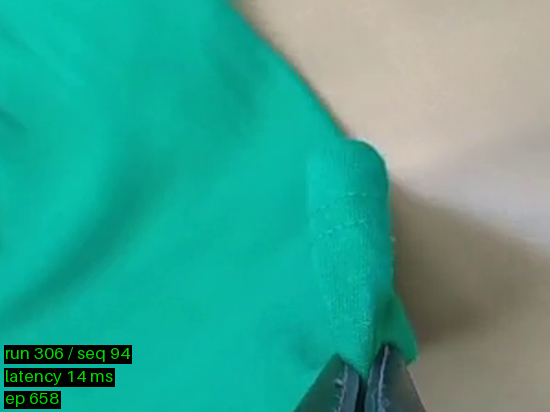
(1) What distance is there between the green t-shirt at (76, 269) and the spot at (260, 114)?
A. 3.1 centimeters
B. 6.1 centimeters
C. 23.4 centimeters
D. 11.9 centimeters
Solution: D. 11.9 centimeters
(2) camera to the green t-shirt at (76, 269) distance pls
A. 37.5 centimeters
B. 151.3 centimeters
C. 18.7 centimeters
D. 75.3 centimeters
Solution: A. 37.5 centimeters
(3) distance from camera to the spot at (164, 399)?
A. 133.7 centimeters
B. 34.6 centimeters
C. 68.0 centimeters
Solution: B. 34.6 centimeters
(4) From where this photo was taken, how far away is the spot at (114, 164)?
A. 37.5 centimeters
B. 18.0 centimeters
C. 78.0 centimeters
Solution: A. 37.5 centimeters
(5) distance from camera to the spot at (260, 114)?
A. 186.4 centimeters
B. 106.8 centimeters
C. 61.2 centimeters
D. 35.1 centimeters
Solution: D. 35.1 centimeters
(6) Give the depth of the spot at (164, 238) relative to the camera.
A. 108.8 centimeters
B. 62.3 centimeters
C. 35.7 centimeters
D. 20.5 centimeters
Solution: C. 35.7 centimeters
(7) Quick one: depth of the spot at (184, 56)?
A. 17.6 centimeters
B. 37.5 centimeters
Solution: B. 37.5 centimeters
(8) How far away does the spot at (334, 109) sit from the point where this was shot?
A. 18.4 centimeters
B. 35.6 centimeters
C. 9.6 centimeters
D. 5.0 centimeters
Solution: B. 35.6 centimeters
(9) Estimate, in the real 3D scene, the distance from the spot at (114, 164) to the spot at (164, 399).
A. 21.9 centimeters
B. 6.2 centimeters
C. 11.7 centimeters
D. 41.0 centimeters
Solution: C. 11.7 centimeters
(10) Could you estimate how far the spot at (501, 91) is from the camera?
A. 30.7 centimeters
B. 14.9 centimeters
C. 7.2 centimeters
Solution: A. 30.7 centimeters
